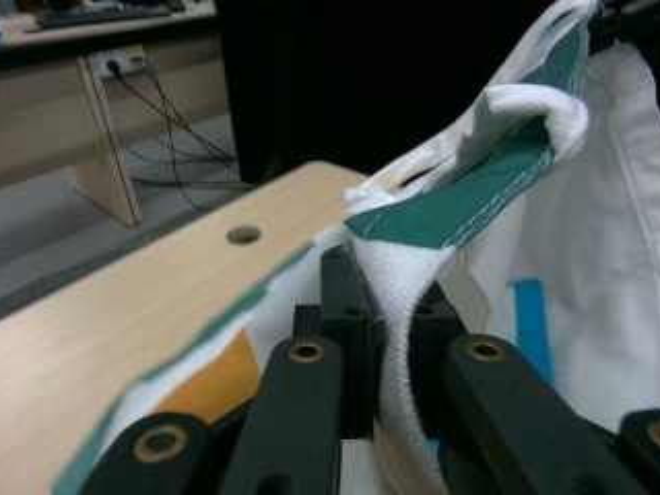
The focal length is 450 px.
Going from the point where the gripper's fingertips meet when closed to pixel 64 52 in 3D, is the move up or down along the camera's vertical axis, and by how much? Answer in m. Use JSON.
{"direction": "up", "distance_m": 0.459}

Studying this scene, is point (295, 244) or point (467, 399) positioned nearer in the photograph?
point (467, 399)

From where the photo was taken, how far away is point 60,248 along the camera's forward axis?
1703 millimetres

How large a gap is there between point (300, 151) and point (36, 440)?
134.2cm

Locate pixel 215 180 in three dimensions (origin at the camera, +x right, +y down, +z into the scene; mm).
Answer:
(-543, -319, 2122)

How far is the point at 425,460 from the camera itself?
0.078 meters

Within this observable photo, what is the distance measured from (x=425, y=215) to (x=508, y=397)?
0.073m

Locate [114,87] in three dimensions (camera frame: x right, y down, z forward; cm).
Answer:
(-73.6, -54.7, 151.6)

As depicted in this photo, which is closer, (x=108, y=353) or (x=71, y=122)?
(x=108, y=353)

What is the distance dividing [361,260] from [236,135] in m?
1.614

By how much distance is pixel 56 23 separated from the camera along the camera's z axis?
137.0 centimetres

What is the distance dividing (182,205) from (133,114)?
462 mm

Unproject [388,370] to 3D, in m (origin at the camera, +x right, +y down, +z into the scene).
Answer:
(0.011, 0.023, 0.082)

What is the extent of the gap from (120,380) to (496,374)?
435mm

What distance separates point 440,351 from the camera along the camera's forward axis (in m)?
0.082

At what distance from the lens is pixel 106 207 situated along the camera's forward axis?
1923mm

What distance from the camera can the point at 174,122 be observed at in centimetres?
172.5

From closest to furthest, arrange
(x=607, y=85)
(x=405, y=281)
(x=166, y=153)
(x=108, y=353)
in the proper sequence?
(x=405, y=281), (x=607, y=85), (x=108, y=353), (x=166, y=153)

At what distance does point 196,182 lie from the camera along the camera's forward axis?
2116 millimetres

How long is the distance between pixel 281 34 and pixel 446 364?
145.0 centimetres

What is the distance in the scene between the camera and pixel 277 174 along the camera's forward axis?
1649 mm

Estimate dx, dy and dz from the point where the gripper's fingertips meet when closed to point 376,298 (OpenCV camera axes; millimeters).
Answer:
(-1, 4, -19)

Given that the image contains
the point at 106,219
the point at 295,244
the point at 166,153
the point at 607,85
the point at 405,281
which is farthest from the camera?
the point at 166,153

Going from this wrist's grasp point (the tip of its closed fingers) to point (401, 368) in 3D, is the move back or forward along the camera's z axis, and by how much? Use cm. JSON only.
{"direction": "back", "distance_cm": 3.2}

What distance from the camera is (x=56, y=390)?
1.354ft

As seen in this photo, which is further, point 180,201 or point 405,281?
point 180,201

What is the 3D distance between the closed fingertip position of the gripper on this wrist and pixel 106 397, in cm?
38.7
